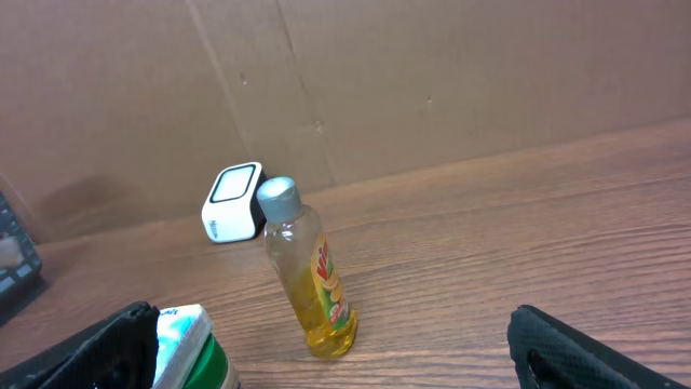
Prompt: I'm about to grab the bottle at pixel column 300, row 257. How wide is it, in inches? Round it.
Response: 2 in.

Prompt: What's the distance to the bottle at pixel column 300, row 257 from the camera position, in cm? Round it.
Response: 28 cm.

